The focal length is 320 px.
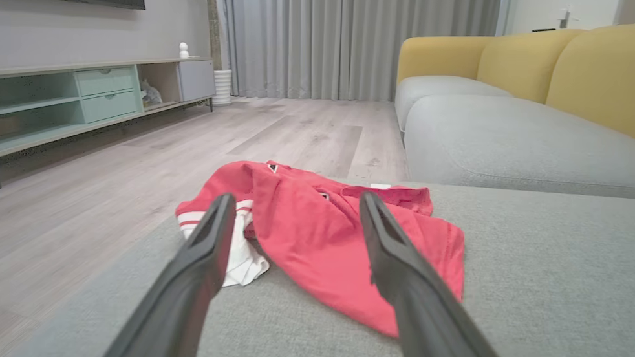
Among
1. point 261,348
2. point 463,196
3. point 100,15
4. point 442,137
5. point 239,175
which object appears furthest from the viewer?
point 100,15

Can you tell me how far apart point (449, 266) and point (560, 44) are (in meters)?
1.67

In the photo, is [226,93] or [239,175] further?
[226,93]

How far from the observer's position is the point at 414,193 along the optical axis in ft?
1.31

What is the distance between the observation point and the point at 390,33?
3.40 metres

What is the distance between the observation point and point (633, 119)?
3.134ft

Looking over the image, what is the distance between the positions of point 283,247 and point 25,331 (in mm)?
768

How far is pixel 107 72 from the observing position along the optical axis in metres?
1.78

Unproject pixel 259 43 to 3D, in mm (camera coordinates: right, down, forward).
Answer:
(-679, -1597, 3673)

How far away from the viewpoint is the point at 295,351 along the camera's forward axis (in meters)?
0.22

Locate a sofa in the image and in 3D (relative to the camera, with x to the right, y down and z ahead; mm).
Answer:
(528, 137), at (504, -98, 779)

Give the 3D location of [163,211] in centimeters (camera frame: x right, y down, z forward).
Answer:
(-58.1, 12.3, 115.5)

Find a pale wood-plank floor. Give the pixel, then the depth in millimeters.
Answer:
(75,209), 1150 millimeters

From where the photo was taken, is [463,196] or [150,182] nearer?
[463,196]

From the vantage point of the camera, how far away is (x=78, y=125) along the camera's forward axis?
1.68 m

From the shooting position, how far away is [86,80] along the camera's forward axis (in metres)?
1.65

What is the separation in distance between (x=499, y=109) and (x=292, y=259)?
1129 millimetres

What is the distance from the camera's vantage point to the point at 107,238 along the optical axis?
990 mm

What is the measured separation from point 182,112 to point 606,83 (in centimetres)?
290.1

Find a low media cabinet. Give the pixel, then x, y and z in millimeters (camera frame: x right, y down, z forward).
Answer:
(75,92), at (-1321, -470, 1615)
